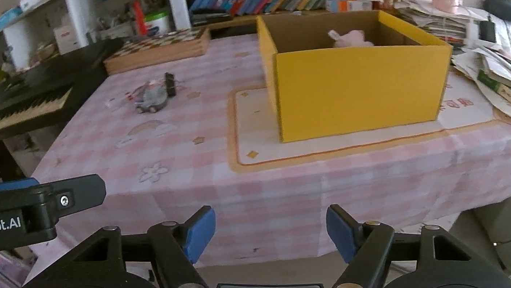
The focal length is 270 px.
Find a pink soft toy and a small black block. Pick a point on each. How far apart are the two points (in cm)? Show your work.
Pink soft toy: pixel (352, 39), depth ≈ 43.8 cm
Small black block: pixel (169, 84), depth ≈ 47.4 cm
Gap across the image ≈ 34.0 cm
Depth gap = 47.4 − 43.8 = 3.6 cm
Straight-line distance = √(gap across the image² + depth gap²) = √(34.0² + 3.6²) = 34.2 cm
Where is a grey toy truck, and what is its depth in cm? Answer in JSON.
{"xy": [152, 100], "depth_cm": 43.4}
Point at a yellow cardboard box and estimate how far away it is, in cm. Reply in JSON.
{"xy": [357, 94], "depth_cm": 31.4}
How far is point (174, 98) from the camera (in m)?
0.48
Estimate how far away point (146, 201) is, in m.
0.31
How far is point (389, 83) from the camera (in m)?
0.31
